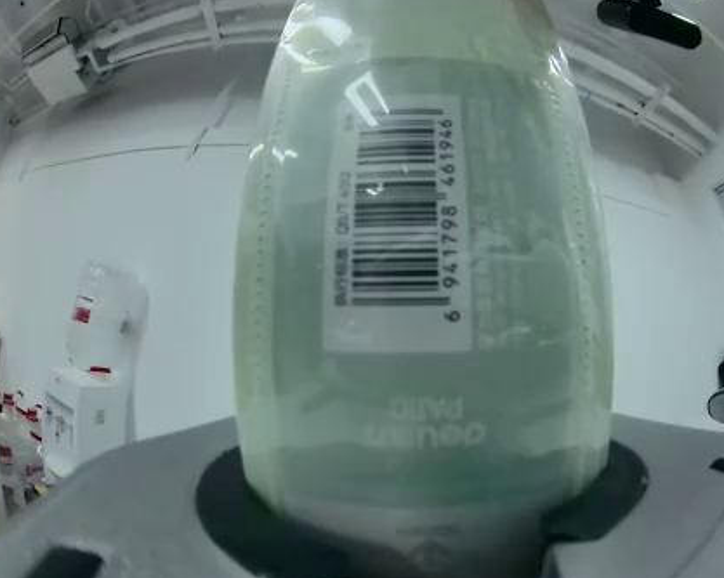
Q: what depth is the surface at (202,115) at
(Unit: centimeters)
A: Approximately 146.9 cm.
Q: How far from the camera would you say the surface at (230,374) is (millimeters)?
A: About 1034 mm.
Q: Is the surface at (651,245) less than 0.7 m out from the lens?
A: No
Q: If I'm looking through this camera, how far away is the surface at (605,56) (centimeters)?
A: The surface at (605,56) sits about 78.5 cm away.
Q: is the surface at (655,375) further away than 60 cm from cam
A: Yes
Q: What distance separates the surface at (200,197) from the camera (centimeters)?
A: About 127.3 cm.
